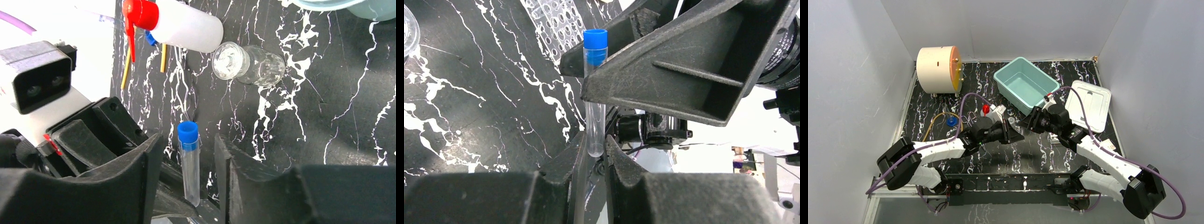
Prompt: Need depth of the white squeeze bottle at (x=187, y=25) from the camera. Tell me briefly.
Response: Roughly 27.2 cm.

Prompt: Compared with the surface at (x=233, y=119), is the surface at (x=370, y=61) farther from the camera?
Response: no

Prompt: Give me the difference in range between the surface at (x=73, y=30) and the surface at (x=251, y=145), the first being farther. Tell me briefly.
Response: by 33.5 cm

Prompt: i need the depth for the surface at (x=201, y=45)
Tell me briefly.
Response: Roughly 31.0 cm.

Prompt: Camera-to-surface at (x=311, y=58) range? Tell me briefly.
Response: Around 22.9 cm.

